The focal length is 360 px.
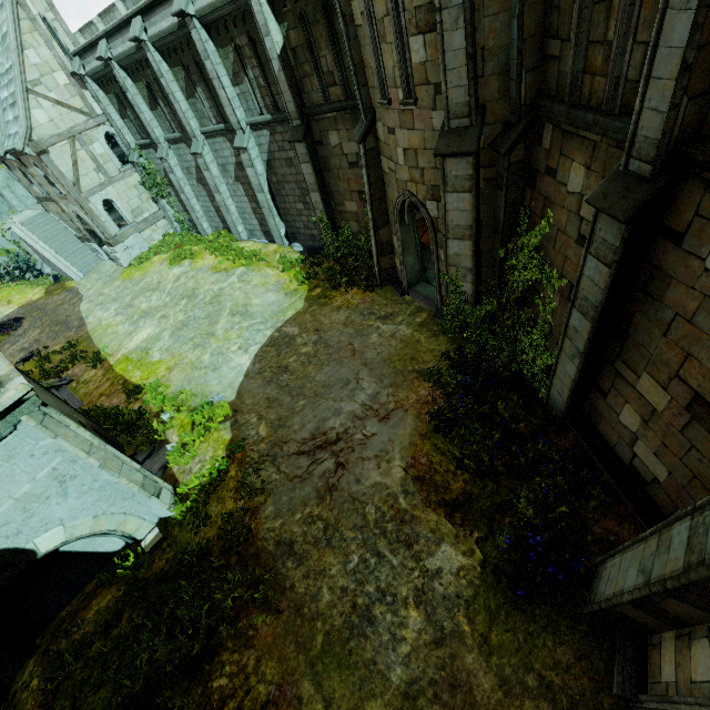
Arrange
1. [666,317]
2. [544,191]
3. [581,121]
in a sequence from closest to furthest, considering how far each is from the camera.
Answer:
1. [666,317]
2. [581,121]
3. [544,191]

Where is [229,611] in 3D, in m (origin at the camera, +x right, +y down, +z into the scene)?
(-2.61, 5.33, 7.37)

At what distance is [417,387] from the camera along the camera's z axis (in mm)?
10320

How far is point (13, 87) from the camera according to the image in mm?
18531

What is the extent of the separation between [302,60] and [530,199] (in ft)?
31.7

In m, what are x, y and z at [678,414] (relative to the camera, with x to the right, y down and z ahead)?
(5.18, 0.95, 5.68)

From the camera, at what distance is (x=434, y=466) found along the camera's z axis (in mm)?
8562

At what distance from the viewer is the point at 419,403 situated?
32.6ft

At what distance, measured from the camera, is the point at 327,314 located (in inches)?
552

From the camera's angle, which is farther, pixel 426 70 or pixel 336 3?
pixel 336 3

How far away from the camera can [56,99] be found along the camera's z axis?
19109 millimetres

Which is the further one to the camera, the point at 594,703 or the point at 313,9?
the point at 313,9

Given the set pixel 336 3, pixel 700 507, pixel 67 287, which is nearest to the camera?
pixel 700 507

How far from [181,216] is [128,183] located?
345cm

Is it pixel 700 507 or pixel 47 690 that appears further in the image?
pixel 47 690

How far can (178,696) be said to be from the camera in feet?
21.5

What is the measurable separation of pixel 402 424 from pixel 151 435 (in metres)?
8.36

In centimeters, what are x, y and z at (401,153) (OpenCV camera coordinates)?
(127, -555, 979)

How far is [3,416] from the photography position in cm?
602

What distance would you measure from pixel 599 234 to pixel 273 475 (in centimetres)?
872

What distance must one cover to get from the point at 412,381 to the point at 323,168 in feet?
32.6

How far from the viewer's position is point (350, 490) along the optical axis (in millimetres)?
8734

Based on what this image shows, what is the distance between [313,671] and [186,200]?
23313mm
